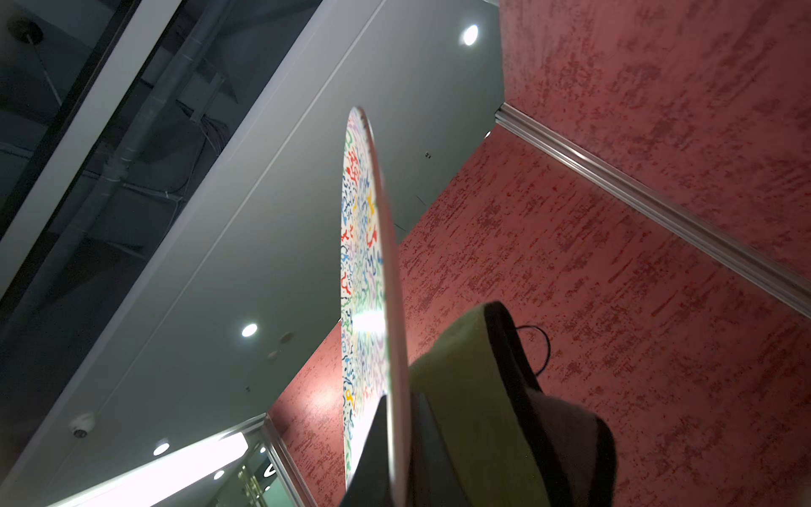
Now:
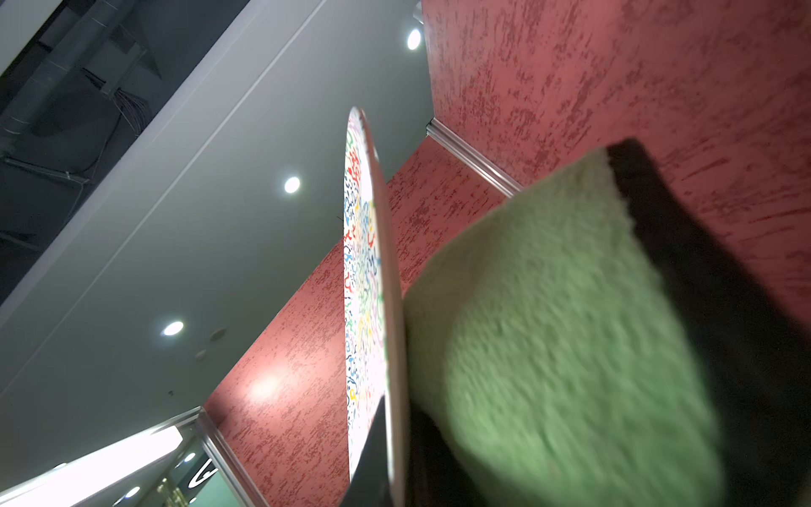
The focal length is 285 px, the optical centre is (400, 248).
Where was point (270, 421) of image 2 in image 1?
[330, 436]
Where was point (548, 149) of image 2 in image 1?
[677, 116]
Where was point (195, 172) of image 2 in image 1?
[265, 185]
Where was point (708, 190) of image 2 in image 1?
out of view
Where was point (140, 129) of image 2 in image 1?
[220, 150]
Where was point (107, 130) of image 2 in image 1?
[195, 153]
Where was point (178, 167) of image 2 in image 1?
[250, 182]
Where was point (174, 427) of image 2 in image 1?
[241, 434]
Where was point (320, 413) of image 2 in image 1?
hidden
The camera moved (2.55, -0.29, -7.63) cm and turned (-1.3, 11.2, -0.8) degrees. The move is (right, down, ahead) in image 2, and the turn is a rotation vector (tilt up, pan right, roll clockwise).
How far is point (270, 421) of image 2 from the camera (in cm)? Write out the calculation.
Same point in image 1: (330, 436)
Lens distortion: small, but non-square pixels can throw off triangulation
Estimated depth ≈ 79.0 cm
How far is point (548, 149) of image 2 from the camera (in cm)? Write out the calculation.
Same point in image 1: (677, 116)
Lens distortion: small, but non-square pixels can throw off triangulation
Estimated depth ≈ 53.5 cm
